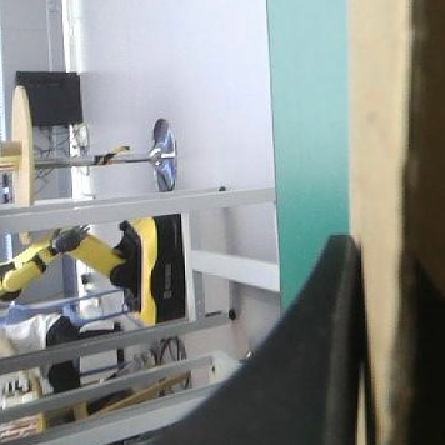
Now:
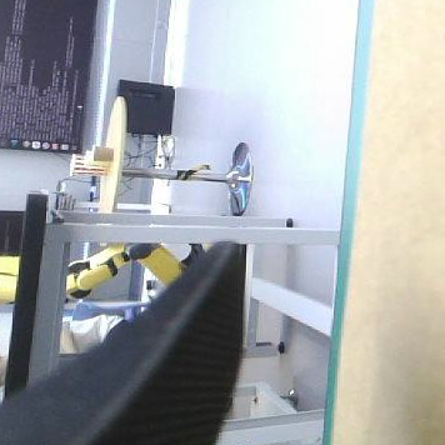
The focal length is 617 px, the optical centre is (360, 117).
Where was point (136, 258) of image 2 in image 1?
[65, 250]
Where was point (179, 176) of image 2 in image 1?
[98, 162]
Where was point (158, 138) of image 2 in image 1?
[69, 128]
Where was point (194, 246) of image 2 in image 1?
[125, 229]
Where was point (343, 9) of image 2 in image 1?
out of view
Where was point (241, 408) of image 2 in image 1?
[200, 378]
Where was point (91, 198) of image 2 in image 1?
[6, 200]
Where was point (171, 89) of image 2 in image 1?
[76, 75]
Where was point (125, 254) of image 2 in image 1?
[52, 248]
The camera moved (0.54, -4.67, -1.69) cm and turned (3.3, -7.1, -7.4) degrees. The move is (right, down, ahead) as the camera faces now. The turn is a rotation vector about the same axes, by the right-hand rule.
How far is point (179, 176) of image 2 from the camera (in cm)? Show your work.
Same point in image 1: (98, 162)
Lens distortion: small
Without the rotation = (98, 162) rotated by (-3.3, 7.1, 7.4) degrees = (177, 167)
Parallax in y = 167 - 176 = -9 px, too small to triangulate
Depth ~ 309.3 cm
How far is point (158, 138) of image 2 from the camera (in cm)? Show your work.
Same point in image 1: (69, 128)
Lens distortion: small
Without the rotation = (69, 128) rotated by (-3.3, 7.1, 7.4) degrees = (156, 131)
Parallax in y = 131 - 138 = -7 px, too small to triangulate
Depth ~ 421.2 cm
